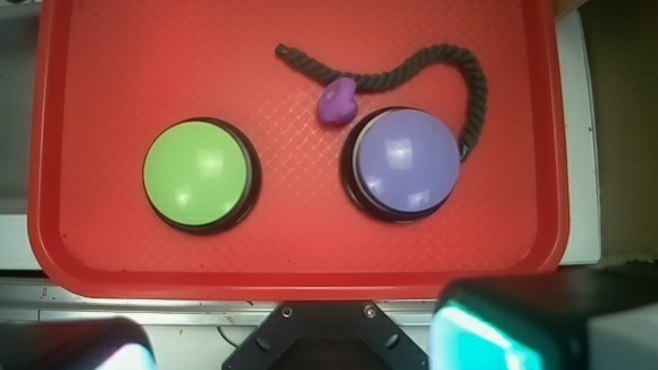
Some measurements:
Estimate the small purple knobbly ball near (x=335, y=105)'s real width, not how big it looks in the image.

Maybe 1.1 in.

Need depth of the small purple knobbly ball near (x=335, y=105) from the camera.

10.3 in, roughly.

